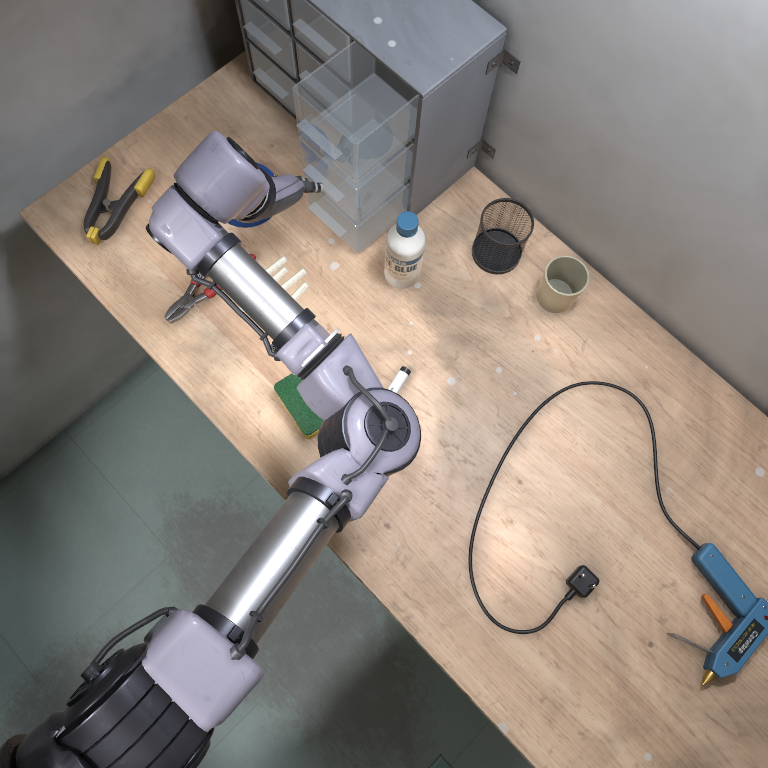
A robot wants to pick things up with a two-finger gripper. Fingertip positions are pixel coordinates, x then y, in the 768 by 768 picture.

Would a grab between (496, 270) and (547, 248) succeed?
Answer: No

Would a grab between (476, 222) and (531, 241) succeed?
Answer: Yes

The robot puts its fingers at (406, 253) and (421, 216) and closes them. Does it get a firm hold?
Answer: Yes

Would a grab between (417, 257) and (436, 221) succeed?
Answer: No

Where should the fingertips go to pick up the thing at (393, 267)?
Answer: [[378, 231], [432, 241]]

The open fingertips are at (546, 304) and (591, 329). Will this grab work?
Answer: No

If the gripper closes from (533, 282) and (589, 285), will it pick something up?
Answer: Yes

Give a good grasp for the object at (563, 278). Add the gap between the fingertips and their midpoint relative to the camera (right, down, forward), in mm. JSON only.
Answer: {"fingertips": [[536, 270], [587, 298]], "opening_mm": 89, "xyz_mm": [277, -155, 1087]}

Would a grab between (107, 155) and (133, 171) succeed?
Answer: No

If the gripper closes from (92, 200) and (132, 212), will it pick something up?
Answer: Yes

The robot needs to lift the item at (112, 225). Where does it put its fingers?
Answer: [[89, 180], [118, 193]]

